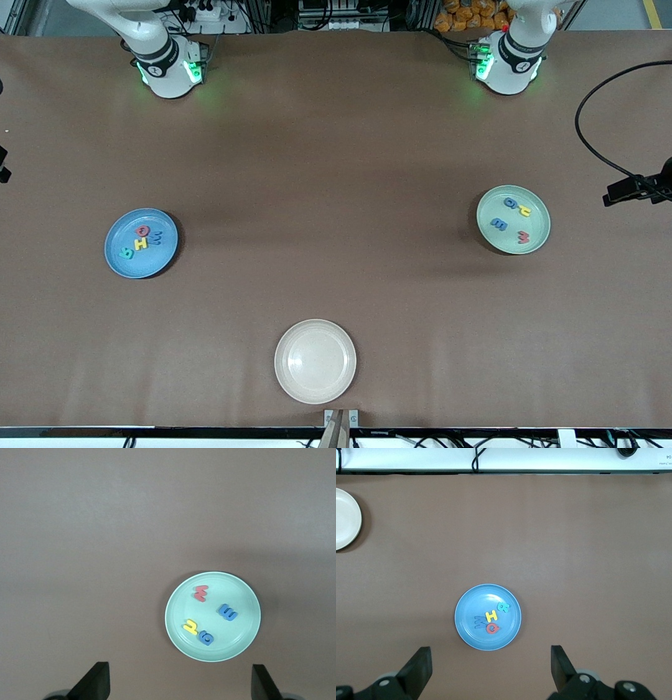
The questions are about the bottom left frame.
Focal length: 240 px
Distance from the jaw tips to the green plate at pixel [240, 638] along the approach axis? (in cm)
35.3 cm.
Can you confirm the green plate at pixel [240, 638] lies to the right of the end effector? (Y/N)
Y.
